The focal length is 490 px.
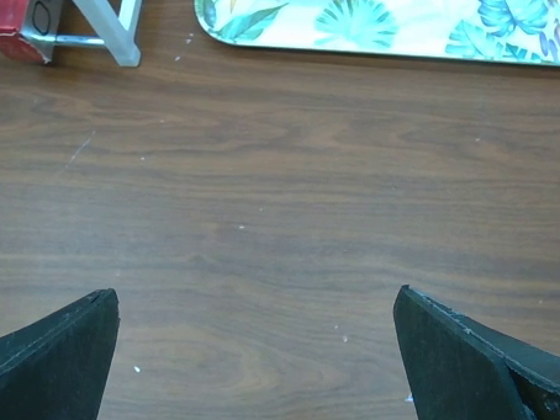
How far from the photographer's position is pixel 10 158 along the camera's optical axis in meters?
0.421

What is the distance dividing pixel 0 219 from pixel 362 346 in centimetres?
32.1

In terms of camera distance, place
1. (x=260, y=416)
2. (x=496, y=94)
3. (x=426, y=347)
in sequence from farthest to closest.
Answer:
(x=496, y=94) → (x=260, y=416) → (x=426, y=347)

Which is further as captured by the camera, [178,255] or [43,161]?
[43,161]

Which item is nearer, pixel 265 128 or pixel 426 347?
pixel 426 347

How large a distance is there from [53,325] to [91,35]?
0.405 m

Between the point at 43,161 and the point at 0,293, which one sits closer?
the point at 0,293

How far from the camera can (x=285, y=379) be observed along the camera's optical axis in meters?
0.362

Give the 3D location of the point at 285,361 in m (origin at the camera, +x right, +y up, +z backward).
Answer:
(0.004, -0.116, -0.366)

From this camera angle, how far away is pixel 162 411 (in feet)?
1.180

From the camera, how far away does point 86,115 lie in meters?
0.428

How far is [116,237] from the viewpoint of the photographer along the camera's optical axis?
398 mm

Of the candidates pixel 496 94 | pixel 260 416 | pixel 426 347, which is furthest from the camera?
pixel 496 94

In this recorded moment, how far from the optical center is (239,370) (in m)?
0.366

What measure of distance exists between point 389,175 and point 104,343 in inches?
12.17

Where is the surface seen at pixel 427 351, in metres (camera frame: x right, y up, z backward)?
(0.037, -0.036, -0.121)

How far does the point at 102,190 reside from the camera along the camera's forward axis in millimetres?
409

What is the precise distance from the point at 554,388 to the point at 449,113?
37.1 cm

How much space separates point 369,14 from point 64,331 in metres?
0.403

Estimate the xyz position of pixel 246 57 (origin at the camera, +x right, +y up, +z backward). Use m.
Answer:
(-0.030, 0.134, -0.436)

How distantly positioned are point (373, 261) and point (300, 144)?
0.114 m

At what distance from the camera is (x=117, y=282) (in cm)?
38.7

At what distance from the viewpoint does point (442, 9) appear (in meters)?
0.432
